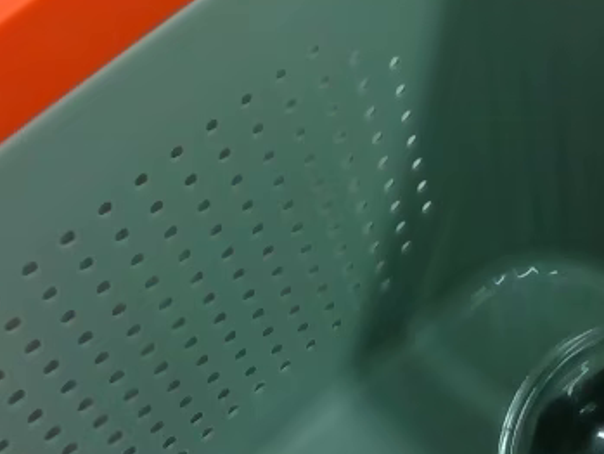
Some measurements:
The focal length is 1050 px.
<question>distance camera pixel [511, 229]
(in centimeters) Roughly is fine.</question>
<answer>I'd estimate 33 cm.</answer>
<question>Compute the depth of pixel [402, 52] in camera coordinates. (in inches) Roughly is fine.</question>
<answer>Depth: 10 in.</answer>
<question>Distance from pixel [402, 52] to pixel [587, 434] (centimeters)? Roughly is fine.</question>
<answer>Roughly 10 cm.</answer>
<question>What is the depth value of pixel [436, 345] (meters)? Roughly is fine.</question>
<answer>Roughly 0.35 m.</answer>
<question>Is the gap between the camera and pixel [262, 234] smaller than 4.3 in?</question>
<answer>no</answer>
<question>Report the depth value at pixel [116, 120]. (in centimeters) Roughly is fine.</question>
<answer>The depth is 22 cm.</answer>
